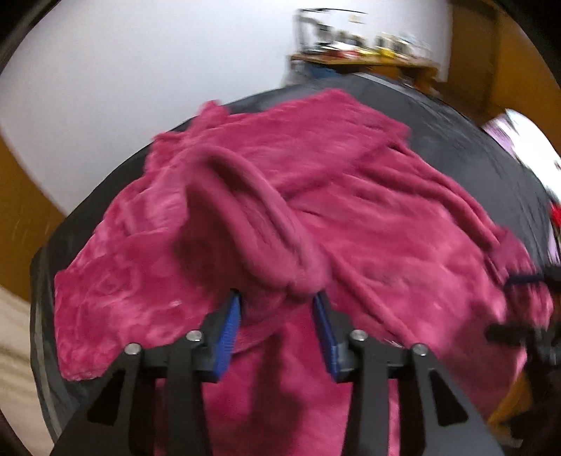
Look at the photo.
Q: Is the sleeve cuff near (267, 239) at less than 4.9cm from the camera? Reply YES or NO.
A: NO.
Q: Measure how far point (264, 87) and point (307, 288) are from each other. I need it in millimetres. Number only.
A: 1745
